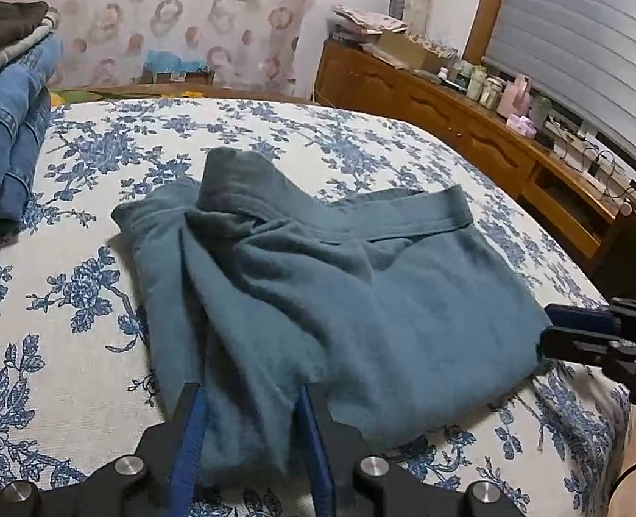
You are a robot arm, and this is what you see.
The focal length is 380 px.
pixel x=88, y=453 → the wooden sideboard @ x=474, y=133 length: 161.5 cm
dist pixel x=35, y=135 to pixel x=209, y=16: 190.9 cm
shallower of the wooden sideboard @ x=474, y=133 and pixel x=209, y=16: the wooden sideboard @ x=474, y=133
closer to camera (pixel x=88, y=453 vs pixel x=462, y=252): pixel x=88, y=453
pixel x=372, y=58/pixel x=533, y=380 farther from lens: pixel x=372, y=58
